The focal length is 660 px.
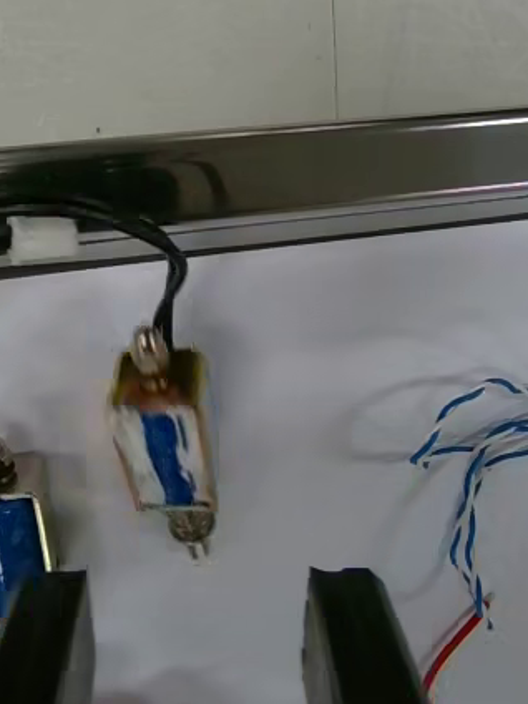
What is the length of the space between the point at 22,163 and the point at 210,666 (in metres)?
0.13

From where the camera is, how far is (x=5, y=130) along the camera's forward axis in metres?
0.11

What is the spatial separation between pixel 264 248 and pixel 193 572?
7.5 cm

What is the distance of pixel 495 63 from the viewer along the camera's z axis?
4.93 inches

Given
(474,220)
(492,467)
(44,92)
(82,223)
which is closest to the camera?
(82,223)

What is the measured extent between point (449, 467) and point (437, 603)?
0.130ft

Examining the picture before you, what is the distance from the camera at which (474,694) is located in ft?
0.63

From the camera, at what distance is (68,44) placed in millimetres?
103

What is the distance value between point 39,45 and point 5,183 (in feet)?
0.12

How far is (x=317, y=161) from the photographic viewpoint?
92 mm

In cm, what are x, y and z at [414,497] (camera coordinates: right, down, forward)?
(3.4, 3.3, 15.8)

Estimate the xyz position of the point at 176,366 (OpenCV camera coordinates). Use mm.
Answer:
(-15, 2, 113)

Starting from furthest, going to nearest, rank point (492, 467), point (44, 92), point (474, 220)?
point (492, 467) > point (474, 220) > point (44, 92)

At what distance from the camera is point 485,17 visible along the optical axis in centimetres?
12.1

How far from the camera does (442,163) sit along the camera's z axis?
0.10 metres

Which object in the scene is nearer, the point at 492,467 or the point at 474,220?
the point at 474,220

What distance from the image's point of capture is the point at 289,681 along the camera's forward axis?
171 millimetres

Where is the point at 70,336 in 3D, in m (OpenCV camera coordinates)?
(-0.037, -0.003, 0.121)

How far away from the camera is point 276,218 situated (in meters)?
0.10

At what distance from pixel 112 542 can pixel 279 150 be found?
0.09 meters

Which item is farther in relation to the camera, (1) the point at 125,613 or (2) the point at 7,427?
(1) the point at 125,613
